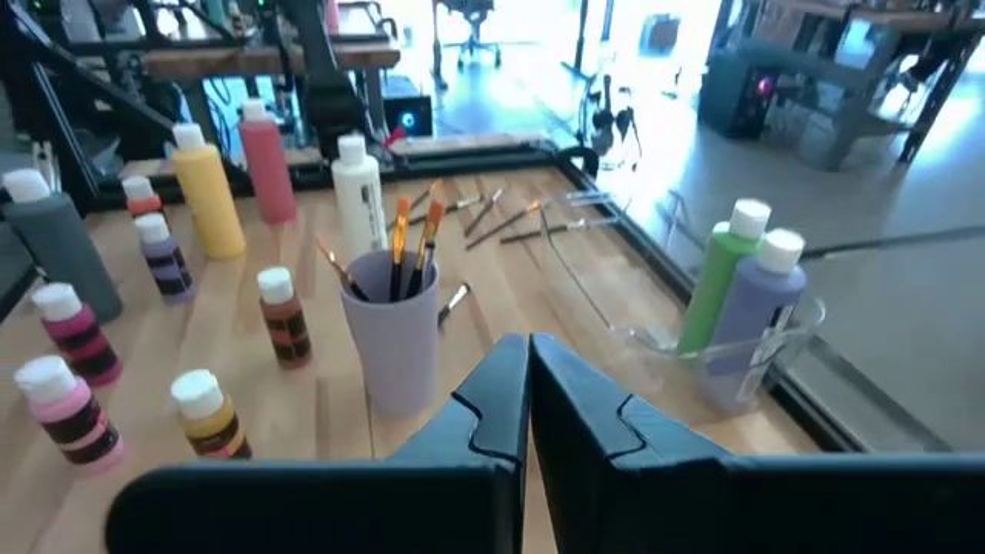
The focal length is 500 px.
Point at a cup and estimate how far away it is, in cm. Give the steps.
Pixel: (391, 325)
Edge pixels: (351, 333), (437, 333)
Apparent size = 437 − 351 = 86 px
Actual size ≈ 6.7 cm
Depth = focal length × actual size / apparent size = 500 × 6.7 / 86 = 39.0 cm
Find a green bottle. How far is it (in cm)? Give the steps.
Pixel: (736, 233)
Edge pixels: (699, 349), (749, 198)
Apparent size = √((749 − 699)² + (349 − 198)²) = 159 px
Actual size ≈ 13.8 cm
Depth = focal length × actual size / apparent size = 500 × 13.8 / 159 = 43.4 cm
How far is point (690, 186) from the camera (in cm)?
274.8
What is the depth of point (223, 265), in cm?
61.2
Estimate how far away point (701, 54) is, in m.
4.406
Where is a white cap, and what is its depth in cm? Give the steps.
Pixel: (196, 393)
Edge pixels: (186, 372), (208, 416)
Apparent size = √((208 − 186)² + (416 − 372)²) = 49 px
Actual size ≈ 3.3 cm
Depth = focal length × actual size / apparent size = 500 × 3.3 / 49 = 33.7 cm
